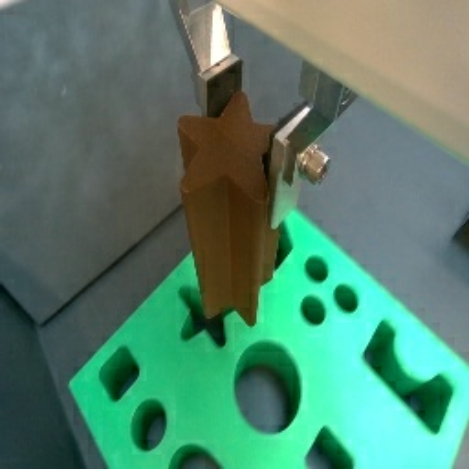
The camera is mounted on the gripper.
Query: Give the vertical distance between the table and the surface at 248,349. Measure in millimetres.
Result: 45
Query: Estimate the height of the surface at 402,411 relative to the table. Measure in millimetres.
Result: 48
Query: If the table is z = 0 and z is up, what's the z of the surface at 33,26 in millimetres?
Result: 152
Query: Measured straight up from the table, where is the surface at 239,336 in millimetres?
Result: 48
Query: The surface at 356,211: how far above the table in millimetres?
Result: 0
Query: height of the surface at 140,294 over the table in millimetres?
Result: 0
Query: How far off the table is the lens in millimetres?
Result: 285
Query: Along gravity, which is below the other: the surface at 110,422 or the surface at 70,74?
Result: surface at 110,422
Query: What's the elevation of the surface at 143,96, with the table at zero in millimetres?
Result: 87
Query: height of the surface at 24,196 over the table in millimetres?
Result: 75
